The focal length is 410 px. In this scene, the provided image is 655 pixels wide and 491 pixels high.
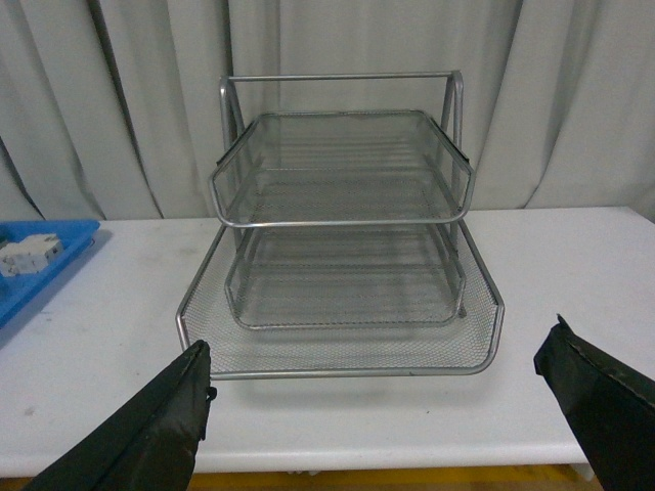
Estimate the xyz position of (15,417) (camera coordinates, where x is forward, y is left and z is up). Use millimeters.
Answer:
(393, 303, -163)

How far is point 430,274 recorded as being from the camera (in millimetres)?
569

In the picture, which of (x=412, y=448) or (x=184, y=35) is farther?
(x=184, y=35)

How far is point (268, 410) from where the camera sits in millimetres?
389

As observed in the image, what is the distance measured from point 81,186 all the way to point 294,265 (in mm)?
406

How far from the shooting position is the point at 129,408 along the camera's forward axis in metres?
0.075

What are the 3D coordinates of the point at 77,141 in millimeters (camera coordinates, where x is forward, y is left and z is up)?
(635, 394, 171)

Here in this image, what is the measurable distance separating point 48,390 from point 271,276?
284 millimetres

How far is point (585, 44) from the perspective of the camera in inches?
22.80

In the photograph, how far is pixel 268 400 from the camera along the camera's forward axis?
1.309ft

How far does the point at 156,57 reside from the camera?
58.4 centimetres

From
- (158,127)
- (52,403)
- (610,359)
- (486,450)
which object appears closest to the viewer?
(610,359)

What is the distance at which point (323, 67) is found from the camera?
1.952ft

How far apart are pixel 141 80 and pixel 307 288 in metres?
0.394

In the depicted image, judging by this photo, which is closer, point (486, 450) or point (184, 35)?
point (486, 450)

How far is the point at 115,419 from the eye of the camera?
0.073 metres

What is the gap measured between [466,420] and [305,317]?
214 millimetres

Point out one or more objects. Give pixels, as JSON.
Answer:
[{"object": "rack", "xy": [338, 219]}]
